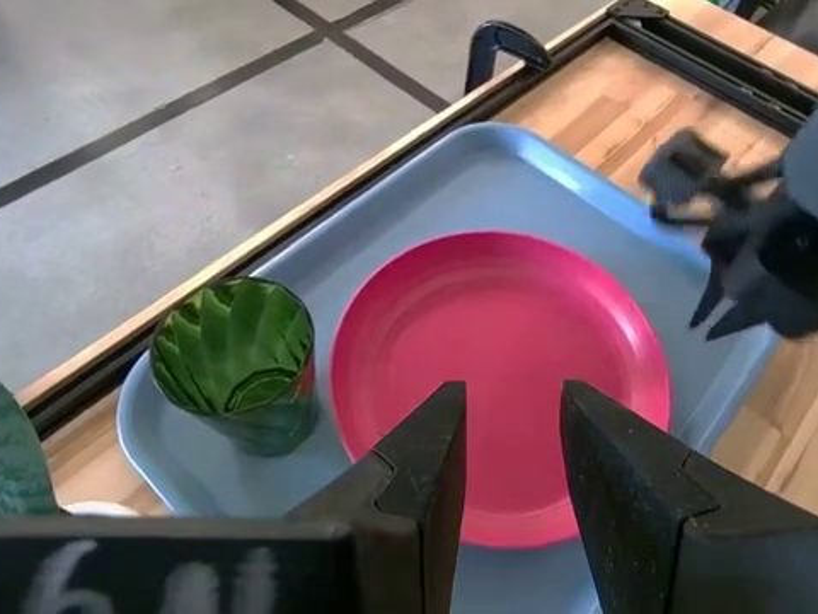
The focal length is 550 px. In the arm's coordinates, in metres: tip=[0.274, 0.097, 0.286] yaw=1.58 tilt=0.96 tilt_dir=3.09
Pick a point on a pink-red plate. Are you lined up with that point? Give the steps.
Pink-red plate: pixel (489, 309)
Spot straight below the gripper: (445, 603)
Error right in the picture ~ 0.030 m
Error up in the picture ~ 0.219 m
Picture right, in the arm's axes = (cos(yaw), sin(yaw)) = (cos(1.58), sin(1.58)) = (-0.009, 1.000)
Picture up, in the arm's axes = (-sin(yaw), cos(yaw)) = (-1.000, -0.009)
Move = error right * picture right + error up * picture up = 0.030 * (-0.009, 1.000) + 0.219 * (-1.000, -0.009) = (-0.219, 0.028) m
Goal = tip + move = (0.274, 0.097) + (-0.219, 0.028) = (0.055, 0.125) m
Distance to move = sqrt((-0.219)**2 + 0.028**2) = 0.221 m
Lined up (within 0.02 m)? 0.221 >= 0.02, so no
